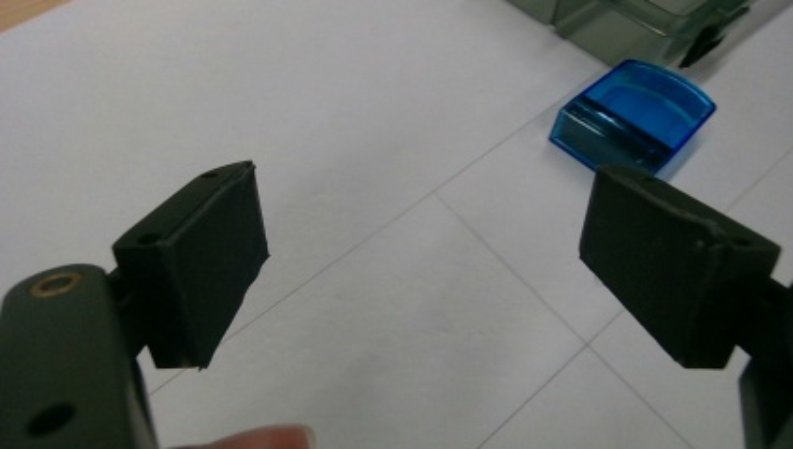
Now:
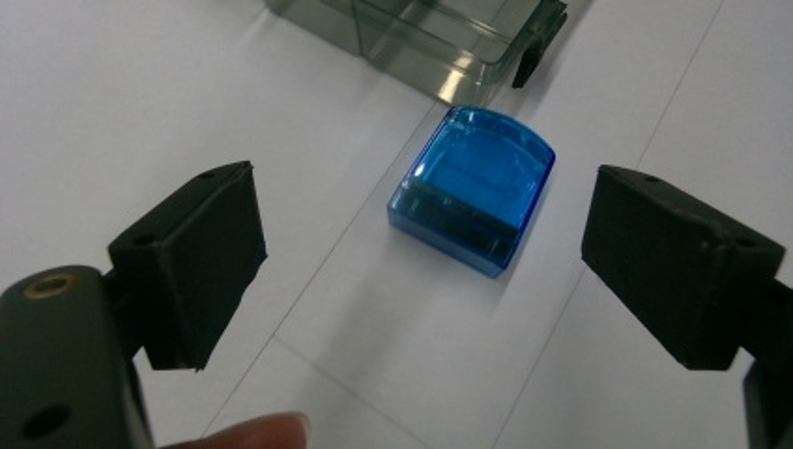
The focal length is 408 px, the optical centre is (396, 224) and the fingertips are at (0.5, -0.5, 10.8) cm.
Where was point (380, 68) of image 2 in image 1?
[564, 36]
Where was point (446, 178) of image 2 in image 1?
[614, 104]
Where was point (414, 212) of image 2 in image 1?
[581, 119]
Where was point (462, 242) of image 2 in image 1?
[619, 147]
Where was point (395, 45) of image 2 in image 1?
[593, 14]
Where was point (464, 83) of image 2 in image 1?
[646, 40]
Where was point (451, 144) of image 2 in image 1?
[622, 85]
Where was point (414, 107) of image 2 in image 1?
[585, 67]
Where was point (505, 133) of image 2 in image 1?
[667, 95]
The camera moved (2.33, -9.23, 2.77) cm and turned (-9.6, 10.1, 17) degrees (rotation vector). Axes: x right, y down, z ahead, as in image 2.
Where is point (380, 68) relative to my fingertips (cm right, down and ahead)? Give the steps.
Match in image 1: (564, 36)
Lens distortion: small
With the camera's turn undone = (564, 36) rotated by (9.6, -10.1, -17) degrees = (424, -77)
Disparity in y = -77 - 68 = -145 px
Pixels from centre = -77 - 224 = -301 px
Depth = (focal length · move down - pixels from centre · move ahead) / disparity = (408 · (-9.23) - (-301) · 2.77) / (-145) = (-3765.84 - (-833.77)) / (-145) = -2932.07 / (-145) = 20.2 cm
Right of the camera = (x - centre x) · depth / focal length = (380 - 396) · 20.2 / 408 = -0.8 cm
Down from the camera = (y - centre y) · depth / focal length = (68 - 224) · 20.2 / 408 = -7.7 cm
From the fingertips = (right, down, depth) - fingertips = (-0.8, -7.7, 20.2) - (0.5, -0.5, 10.8) = (-1.3, -7.2, 9.4) cm
Would the fingertips close on that exact spot? no
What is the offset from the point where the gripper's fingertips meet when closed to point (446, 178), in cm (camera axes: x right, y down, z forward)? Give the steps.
Match in image 1: (614, 104)
Lens distortion: small
With the camera's turn undone = (614, 104) rotated by (9.6, -10.1, -17) degrees = (489, -13)
Disparity in y = -13 - 178 = -191 px
Pixels from centre = -13 - 224 = -237 px
Depth = (focal length · move down - pixels from centre · move ahead) / disparity = (408 · (-9.23) - (-237) · 2.77) / (-191) = (-3765.84 - (-656.49)) / (-191) = -3109.35 / (-191) = 16.3 cm
Right of the camera = (x - centre x) · depth / focal length = (446 - 396) · 16.3 / 408 = 2.0 cm
Down from the camera = (y - centre y) · depth / focal length = (178 - 224) · 16.3 / 408 = -1.8 cm
From the fingertips = (right, down, depth) - fingertips = (2.0, -1.8, 16.3) - (0.5, -0.5, 10.8) = (1.5, -1.3, 5.5) cm
Would the fingertips close on that exact spot? no
